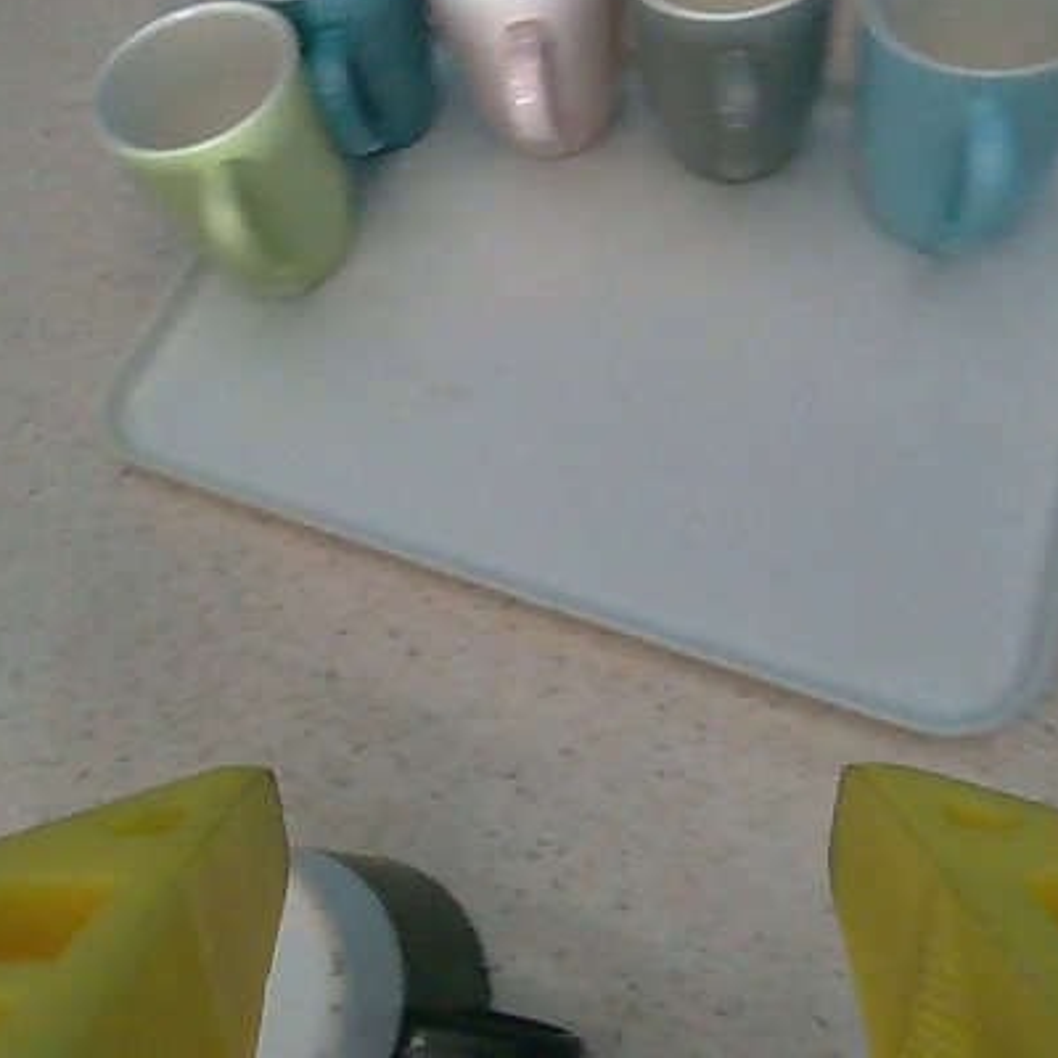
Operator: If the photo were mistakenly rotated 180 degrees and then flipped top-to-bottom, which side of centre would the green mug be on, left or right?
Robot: right
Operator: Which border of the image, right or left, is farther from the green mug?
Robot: right
